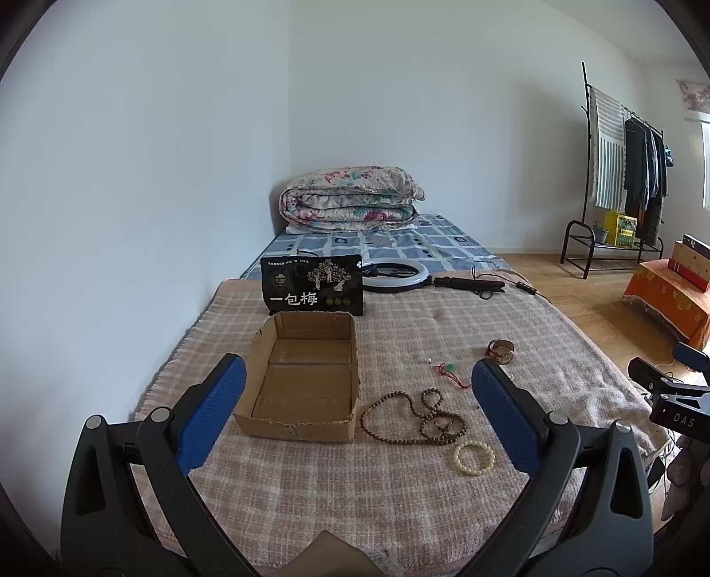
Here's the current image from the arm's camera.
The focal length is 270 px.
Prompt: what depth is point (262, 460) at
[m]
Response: 0.300

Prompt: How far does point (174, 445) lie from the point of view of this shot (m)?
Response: 0.056

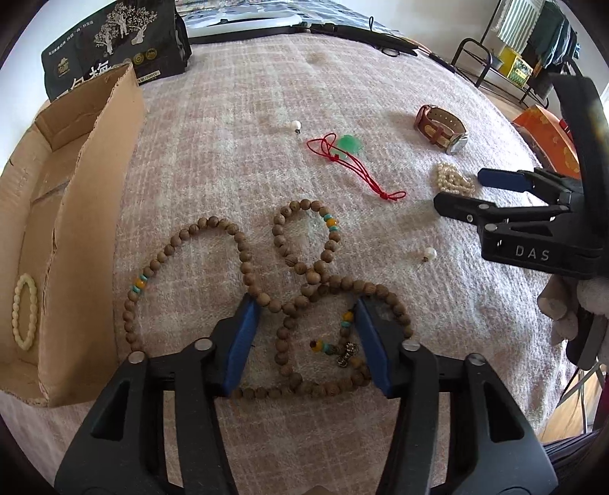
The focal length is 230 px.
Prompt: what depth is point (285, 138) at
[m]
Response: 0.168

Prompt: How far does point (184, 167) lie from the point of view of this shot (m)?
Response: 0.149

